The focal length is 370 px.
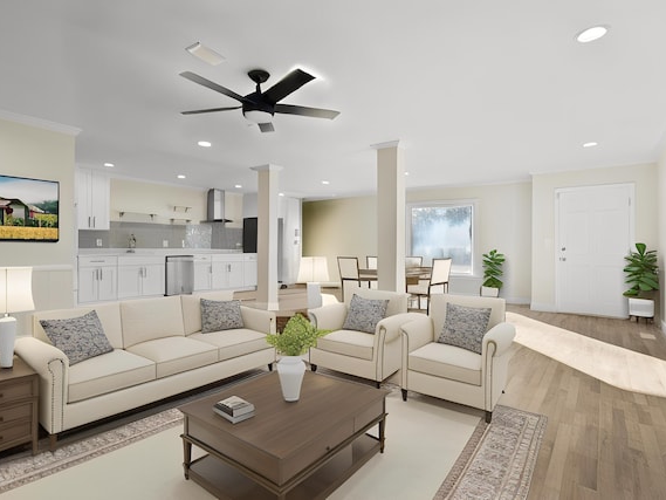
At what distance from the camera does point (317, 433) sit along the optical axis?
181 cm

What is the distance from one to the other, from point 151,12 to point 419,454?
10.5 feet

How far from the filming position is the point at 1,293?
2.46m

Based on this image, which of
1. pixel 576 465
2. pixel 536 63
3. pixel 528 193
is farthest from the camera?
pixel 528 193

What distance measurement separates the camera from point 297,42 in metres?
2.65

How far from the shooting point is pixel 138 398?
8.73 ft

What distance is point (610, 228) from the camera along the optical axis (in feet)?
21.0

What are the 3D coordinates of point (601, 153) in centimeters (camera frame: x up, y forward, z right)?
(147, 575, 411)

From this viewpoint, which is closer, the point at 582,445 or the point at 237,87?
the point at 582,445

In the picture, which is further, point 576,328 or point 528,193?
point 528,193

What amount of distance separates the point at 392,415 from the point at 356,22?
2.77 meters

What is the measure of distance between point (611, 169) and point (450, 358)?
5677 mm

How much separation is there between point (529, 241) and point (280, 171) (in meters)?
5.28

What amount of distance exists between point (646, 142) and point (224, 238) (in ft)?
28.5

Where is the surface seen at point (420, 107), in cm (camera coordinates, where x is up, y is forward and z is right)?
(146, 382, 89)

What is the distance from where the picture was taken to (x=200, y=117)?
13.9 feet

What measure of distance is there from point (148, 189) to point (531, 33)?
7949 millimetres

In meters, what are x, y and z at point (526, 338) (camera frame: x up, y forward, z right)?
(-1.20, 5.05, 2.60)

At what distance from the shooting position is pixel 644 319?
6088 mm

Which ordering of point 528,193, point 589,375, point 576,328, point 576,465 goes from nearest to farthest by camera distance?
point 576,465
point 589,375
point 576,328
point 528,193

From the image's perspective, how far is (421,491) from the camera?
1.96 m

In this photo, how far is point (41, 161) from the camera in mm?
4415

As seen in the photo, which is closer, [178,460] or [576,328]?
[178,460]
